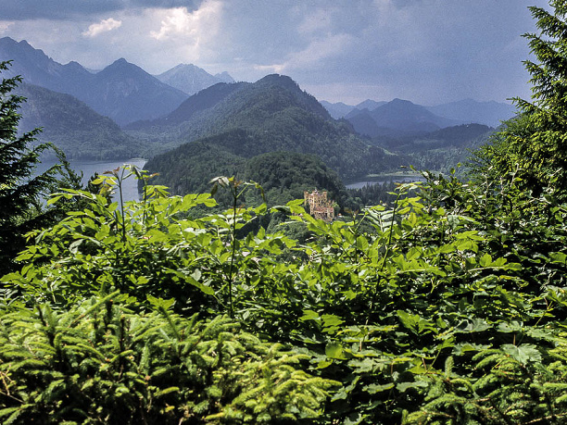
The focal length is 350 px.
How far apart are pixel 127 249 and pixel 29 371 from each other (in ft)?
2.85

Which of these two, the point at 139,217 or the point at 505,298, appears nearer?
the point at 505,298

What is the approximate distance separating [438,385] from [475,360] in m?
0.41

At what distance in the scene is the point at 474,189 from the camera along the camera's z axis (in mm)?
2970

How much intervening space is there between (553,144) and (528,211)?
13750 mm

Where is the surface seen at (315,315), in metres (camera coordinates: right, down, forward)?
(0.13, 0.43, 1.43)

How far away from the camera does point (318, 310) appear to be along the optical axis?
1.70 m

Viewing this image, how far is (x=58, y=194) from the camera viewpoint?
84.0 inches

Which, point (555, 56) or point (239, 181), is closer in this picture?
point (239, 181)

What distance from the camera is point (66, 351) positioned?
109 cm

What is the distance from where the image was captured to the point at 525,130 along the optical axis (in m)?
18.5

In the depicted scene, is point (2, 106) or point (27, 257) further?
point (2, 106)

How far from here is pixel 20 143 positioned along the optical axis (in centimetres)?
1413

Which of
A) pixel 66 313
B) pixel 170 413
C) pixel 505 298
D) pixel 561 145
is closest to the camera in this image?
pixel 170 413

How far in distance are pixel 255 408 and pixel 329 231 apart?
1064 millimetres

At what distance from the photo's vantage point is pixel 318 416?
3.59 feet

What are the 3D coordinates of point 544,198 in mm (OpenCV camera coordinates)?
(2080, -110, 2715)

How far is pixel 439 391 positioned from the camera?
1.13 m

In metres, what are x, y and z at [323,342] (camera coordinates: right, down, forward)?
(0.16, 0.53, 1.41)

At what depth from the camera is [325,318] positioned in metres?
1.44

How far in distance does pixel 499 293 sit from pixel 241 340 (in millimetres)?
1165

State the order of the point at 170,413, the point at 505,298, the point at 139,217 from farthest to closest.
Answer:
the point at 139,217, the point at 505,298, the point at 170,413

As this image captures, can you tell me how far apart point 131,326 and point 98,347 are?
108 mm
